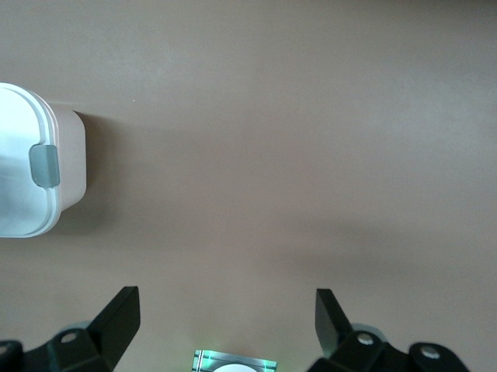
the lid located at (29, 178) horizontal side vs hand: left
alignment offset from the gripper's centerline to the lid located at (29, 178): left by 32.2 cm, up by 3.9 cm
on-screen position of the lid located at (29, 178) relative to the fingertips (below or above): above
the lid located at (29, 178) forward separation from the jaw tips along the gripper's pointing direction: 29.8 cm
